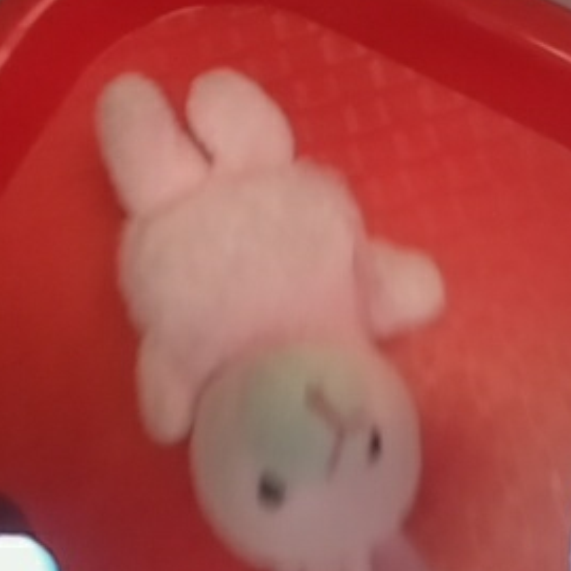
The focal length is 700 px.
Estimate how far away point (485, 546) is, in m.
0.123
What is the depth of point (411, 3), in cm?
13.9
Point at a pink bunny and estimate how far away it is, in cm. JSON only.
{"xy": [261, 290], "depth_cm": 10.5}
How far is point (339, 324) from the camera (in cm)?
10.5
